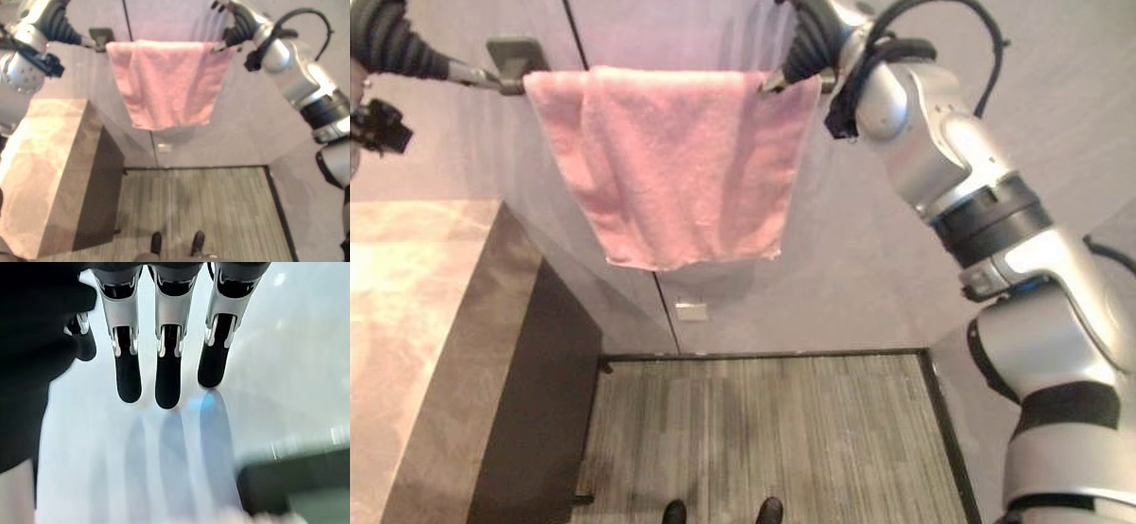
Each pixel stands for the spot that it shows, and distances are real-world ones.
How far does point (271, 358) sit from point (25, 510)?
0.520 ft

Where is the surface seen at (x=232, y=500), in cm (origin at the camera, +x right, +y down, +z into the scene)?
(3.3, 6.3, 17.3)

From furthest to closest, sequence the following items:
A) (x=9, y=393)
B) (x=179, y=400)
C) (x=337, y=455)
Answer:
(x=179, y=400) → (x=337, y=455) → (x=9, y=393)

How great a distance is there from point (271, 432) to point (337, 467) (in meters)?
0.036

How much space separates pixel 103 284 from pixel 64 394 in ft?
0.401

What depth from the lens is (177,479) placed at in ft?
0.608

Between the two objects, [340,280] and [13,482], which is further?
[340,280]

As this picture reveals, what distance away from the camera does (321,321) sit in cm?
18.4

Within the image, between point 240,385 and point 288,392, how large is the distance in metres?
0.026

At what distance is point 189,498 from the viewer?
18.0 cm

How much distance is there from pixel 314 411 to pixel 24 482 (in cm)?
15.5

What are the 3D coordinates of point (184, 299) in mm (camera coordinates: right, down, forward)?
(4, -42, 140)

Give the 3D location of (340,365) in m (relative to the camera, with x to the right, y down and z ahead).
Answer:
(0.090, -0.015, 0.176)

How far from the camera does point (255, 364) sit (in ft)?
0.619

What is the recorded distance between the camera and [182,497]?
7.16 inches

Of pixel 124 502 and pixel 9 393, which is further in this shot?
pixel 124 502

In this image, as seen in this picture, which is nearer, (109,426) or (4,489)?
(4,489)

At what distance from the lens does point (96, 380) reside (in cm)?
21.8

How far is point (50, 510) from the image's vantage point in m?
0.206

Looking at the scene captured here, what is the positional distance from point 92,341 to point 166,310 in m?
0.051

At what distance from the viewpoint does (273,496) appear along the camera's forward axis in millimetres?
166

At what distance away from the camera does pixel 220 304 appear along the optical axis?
131mm

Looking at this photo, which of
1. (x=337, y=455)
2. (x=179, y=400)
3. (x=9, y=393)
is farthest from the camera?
(x=179, y=400)
